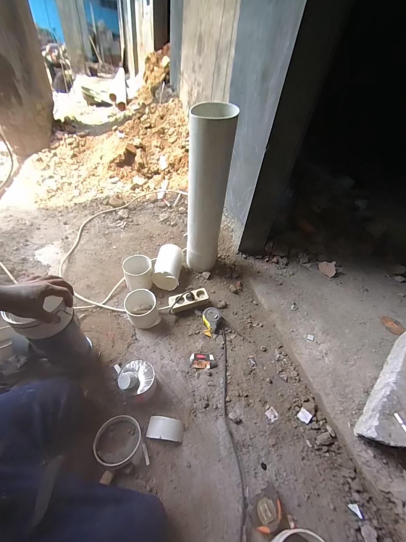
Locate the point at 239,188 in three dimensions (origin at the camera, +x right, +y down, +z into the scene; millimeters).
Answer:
(167, -374, 1074)

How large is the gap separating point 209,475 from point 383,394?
1.615 ft

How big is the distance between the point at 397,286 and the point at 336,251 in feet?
1.019

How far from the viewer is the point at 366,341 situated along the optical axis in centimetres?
86.2

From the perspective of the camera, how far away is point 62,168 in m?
1.769

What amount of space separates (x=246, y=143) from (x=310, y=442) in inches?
41.94

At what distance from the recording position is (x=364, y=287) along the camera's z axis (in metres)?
1.096

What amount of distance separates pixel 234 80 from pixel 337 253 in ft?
3.054

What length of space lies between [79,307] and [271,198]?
0.915m

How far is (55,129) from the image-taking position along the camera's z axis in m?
1.861

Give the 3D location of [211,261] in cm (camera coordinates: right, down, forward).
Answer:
(4.1, -4.1, 108.7)

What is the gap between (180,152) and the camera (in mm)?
1690

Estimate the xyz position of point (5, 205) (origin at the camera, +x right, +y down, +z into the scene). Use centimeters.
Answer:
(-117.1, -38.4, 138.4)

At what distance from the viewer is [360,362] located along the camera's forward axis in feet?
2.585

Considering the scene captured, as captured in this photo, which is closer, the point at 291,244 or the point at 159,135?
the point at 291,244

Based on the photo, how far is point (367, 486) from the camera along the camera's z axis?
0.586 metres

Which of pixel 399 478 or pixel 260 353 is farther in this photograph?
pixel 260 353

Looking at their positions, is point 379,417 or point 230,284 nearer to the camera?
point 379,417

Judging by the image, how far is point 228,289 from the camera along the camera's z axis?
1.066 meters

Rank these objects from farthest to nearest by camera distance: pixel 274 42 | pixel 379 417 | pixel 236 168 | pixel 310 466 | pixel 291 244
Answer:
pixel 291 244 > pixel 236 168 > pixel 274 42 > pixel 310 466 > pixel 379 417

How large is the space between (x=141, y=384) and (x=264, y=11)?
1214 mm

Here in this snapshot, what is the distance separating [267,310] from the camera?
0.954 meters

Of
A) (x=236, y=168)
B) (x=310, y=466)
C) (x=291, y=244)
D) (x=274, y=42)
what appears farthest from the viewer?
(x=291, y=244)
